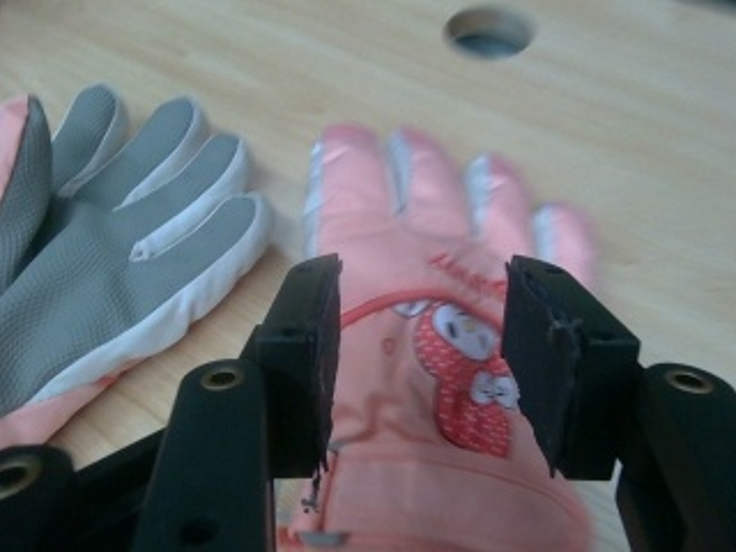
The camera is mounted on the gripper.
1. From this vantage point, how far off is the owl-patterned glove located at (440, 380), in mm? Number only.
128
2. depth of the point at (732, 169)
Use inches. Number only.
8.7
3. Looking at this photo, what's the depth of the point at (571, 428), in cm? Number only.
7.4
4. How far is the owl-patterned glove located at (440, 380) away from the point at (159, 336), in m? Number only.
0.104
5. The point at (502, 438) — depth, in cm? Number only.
10.4
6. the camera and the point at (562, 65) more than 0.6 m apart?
no
